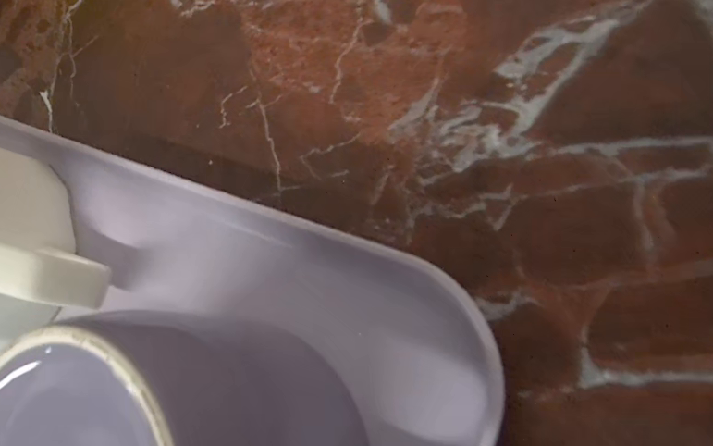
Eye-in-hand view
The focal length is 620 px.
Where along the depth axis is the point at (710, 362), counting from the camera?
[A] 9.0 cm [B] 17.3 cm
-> [B] 17.3 cm
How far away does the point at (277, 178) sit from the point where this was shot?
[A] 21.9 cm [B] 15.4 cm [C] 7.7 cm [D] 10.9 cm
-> [A] 21.9 cm
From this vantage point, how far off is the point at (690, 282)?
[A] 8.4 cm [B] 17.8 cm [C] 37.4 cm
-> [B] 17.8 cm
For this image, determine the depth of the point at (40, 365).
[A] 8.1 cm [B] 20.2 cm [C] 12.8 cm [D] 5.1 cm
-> [C] 12.8 cm
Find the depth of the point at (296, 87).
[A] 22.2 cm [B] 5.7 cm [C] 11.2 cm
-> [A] 22.2 cm
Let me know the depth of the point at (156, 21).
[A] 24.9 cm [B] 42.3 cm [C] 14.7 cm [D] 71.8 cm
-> [A] 24.9 cm
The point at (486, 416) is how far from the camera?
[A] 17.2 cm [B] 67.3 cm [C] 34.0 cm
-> [A] 17.2 cm
